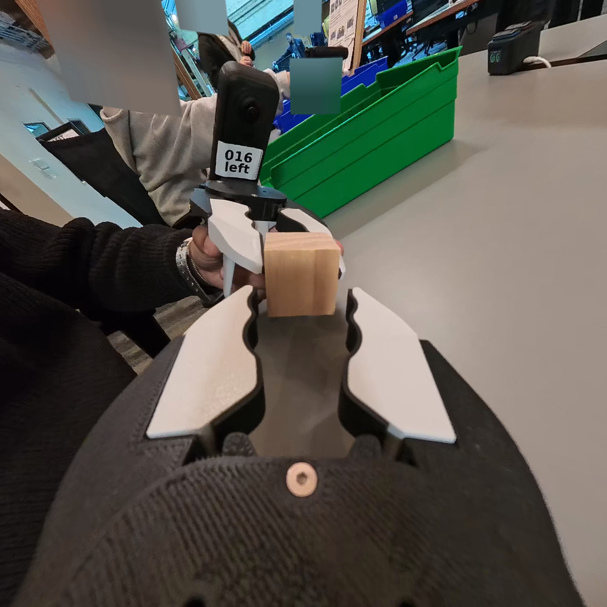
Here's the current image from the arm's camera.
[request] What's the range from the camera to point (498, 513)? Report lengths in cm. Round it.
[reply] 5cm
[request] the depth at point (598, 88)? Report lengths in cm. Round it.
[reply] 30cm
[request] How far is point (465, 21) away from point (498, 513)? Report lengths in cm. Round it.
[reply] 300cm
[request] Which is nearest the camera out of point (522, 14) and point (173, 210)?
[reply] point (522, 14)
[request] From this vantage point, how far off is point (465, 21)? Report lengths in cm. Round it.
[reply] 186cm
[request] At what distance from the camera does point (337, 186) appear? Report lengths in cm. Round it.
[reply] 37cm
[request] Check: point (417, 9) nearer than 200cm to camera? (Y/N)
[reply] N
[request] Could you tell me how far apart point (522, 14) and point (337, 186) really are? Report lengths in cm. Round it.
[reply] 48cm
